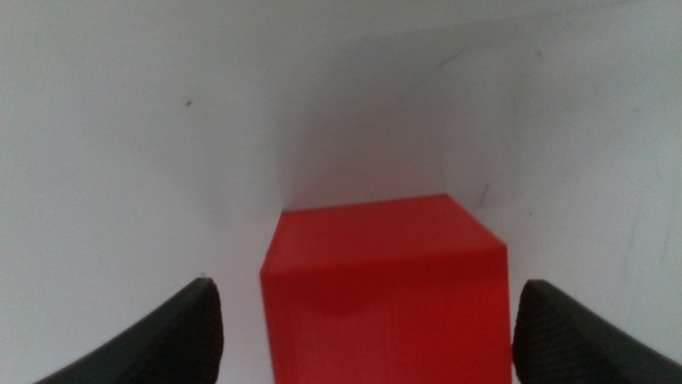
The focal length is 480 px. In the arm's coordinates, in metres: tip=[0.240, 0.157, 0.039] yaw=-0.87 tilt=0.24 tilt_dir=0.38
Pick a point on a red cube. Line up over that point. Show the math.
Red cube: at (386, 288)
Spot straight below the gripper: (363, 324)
Error right in the picture ≈ 0.003 m
Error up in the picture ≈ 0.014 m
Picture right, in the arm's axes = (cos(yaw), sin(yaw)) = (cos(-0.87), sin(-0.87)) = (0.645, -0.764)
Picture up, in the arm's axes = (-sin(yaw), cos(yaw)) = (0.764, 0.645)
Move = error right × picture right + error up × picture up = 0.003 × (0.645, -0.764) + 0.014 × (0.764, 0.645) = (0.013, 0.007) m
Goal = tip + move = (0.240, 0.157) + (0.013, 0.007) = (0.253, 0.164) m
Distance to move = √(0.013² + 0.007²) = 0.015 m
Already lined up (within 0.02 m)? 0.015 < 0.02, so yes
